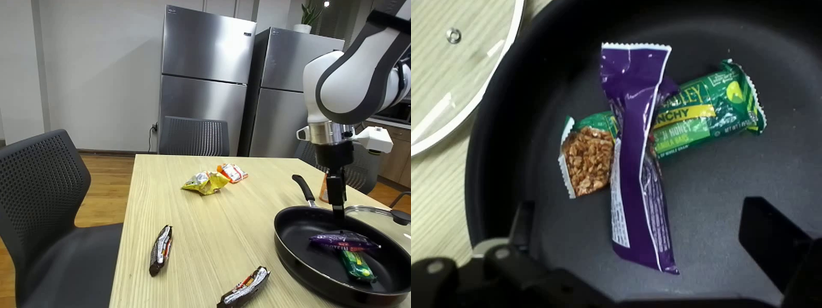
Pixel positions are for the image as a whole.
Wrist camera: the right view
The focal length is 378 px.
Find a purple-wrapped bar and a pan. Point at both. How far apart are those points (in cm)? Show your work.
Purple-wrapped bar: pixel (635, 149), depth ≈ 22.2 cm
Pan: pixel (793, 170), depth ≈ 26.1 cm
Gap across the image ≈ 11.6 cm
Depth gap = 26.1 − 22.2 = 3.9 cm
Total distance = √(gap across the image² + depth gap²) = √(11.6² + 3.9²) = 12.2 cm
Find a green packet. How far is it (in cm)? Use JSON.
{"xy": [707, 112], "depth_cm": 24.0}
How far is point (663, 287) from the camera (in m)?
0.267
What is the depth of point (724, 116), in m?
0.240
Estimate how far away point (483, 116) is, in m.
0.217
